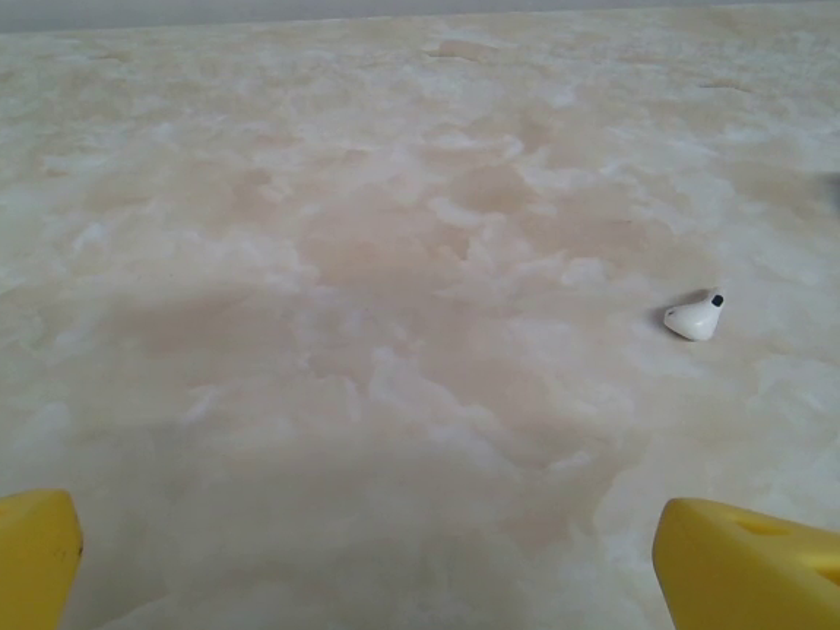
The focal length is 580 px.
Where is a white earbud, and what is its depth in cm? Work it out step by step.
Location: (691, 320)
Endpoints: (691, 303), (706, 339)
Span in the image = sqrt((706 - 691)^2 + (339 - 303)^2) = 39 px
Physical span: about 1.4 cm
Distance from the camera = focal length * physical span / span in the image = 580 * 1.4 / 39 = 20.8 cm
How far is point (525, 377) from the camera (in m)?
0.194
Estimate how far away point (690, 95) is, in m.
0.320
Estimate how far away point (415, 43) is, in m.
0.366
